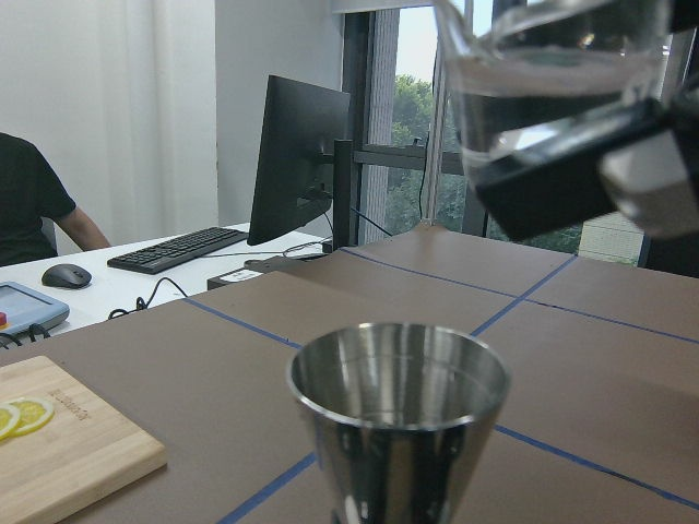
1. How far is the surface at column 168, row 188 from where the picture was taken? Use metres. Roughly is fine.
around 2.56 metres
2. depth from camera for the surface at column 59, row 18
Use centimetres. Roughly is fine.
around 231 centimetres
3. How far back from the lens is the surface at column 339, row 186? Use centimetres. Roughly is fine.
around 119 centimetres
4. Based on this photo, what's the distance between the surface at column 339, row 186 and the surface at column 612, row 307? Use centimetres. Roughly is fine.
around 63 centimetres
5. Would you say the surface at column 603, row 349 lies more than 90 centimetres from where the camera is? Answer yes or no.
no
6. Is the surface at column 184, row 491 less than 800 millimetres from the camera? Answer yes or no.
yes
